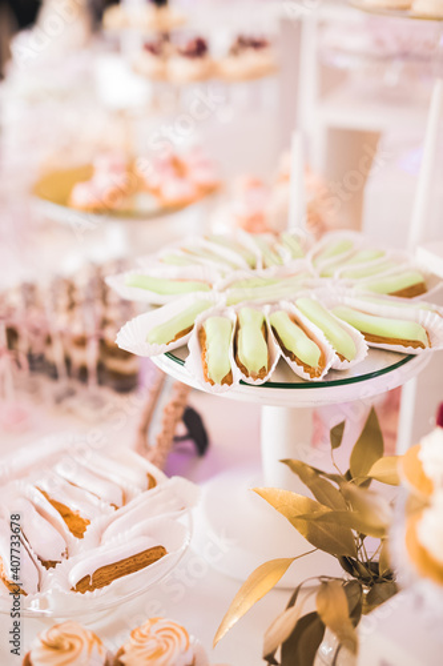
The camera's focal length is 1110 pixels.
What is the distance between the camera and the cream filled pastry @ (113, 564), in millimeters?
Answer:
1044mm
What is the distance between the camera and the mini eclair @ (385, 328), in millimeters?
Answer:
1073mm
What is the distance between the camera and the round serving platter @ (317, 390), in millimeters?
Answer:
1020mm
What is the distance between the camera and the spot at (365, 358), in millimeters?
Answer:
1055mm
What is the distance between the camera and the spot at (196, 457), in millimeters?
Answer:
1386mm
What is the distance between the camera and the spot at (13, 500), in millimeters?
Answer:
1108mm
